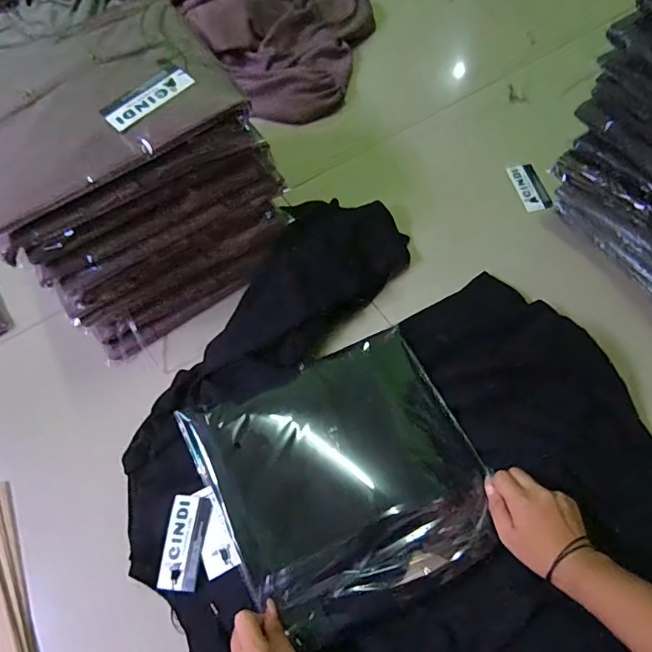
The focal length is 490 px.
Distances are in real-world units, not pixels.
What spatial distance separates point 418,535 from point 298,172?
631mm

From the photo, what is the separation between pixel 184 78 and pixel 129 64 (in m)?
0.064

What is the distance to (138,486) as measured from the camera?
0.526 m

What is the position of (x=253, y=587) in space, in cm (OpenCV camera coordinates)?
(-6.7, 24.3, 44.5)

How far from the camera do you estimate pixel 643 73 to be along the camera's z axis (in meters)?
0.513

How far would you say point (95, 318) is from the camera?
0.598 m

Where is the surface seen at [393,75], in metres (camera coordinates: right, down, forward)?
(0.117, -0.422, 0.865)

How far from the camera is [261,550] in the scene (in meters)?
0.458

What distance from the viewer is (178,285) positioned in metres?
0.636

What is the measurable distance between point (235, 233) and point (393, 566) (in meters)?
0.426

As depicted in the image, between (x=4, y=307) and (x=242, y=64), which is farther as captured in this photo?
(x=242, y=64)

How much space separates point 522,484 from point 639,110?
0.419 m

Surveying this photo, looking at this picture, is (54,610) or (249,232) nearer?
(54,610)

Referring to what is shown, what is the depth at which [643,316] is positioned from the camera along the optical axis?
60.6 centimetres

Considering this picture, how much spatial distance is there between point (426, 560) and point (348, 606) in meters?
0.086

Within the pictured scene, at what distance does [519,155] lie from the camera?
2.809 feet

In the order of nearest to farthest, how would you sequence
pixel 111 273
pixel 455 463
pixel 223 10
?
pixel 455 463 → pixel 111 273 → pixel 223 10

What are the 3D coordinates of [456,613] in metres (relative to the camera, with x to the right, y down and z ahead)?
(0.122, 0.269, 0.437)

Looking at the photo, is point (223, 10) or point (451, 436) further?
point (223, 10)

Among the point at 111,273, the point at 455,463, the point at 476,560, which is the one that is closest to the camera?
the point at 476,560

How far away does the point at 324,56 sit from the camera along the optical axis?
2.918 feet

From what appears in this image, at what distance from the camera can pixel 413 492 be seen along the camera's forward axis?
1.634 feet
